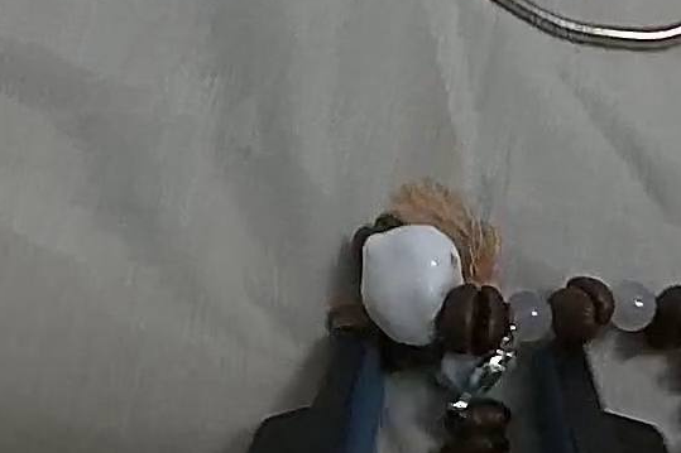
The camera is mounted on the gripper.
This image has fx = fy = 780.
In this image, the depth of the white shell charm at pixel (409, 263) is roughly 11.1 cm.
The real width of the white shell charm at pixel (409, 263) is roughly 1.4 cm.
